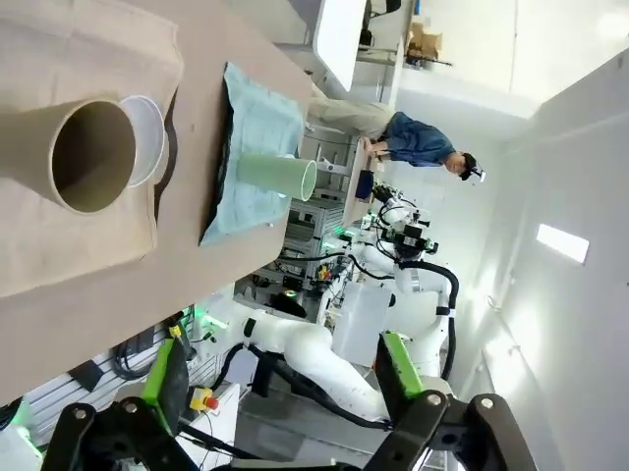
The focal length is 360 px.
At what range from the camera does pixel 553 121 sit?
3.311 m

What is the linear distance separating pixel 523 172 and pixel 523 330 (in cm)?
211.1

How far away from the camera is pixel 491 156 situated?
14.790ft

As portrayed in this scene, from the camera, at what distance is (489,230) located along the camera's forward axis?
4747 millimetres

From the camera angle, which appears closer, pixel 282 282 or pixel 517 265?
pixel 282 282

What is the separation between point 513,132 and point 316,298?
3.496 metres

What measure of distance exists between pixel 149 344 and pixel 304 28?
3.152m

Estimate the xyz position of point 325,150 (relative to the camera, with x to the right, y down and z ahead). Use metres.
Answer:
(0.199, -0.987, 3.719)

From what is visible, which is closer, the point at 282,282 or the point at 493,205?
the point at 282,282

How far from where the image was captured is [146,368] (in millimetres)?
833

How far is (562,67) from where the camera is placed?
3.196 metres

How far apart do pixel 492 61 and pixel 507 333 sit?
3.233 m

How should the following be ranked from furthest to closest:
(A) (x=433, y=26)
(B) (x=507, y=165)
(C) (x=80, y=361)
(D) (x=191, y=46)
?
(B) (x=507, y=165) > (A) (x=433, y=26) > (D) (x=191, y=46) > (C) (x=80, y=361)

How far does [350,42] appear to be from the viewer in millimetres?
1405

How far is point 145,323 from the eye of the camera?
58.1 cm

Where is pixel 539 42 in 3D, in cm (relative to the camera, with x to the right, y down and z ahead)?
(286.5, -247.9, 324.2)

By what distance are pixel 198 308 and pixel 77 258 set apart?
0.663m

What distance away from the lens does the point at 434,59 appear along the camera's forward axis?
3670mm

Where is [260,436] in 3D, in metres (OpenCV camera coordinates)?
(-0.556, 2.325, 3.842)

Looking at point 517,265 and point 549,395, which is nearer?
point 549,395

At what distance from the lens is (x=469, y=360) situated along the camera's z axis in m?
4.472

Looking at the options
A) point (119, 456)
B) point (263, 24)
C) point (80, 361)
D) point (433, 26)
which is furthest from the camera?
point (433, 26)

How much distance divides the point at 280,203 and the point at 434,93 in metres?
3.747
